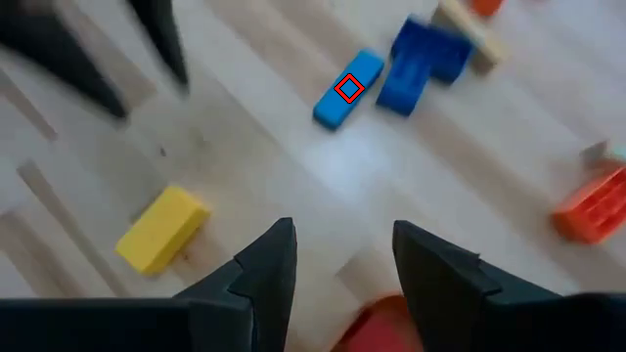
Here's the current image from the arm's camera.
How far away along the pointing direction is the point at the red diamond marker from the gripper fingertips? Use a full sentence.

Counting only the direction the gripper points, the point at the red diamond marker is ahead of the jaw tips by 18.5 centimeters.

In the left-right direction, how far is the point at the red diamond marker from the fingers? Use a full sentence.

Taken left-right from the claw, the point at the red diamond marker is located 1.6 centimeters right.

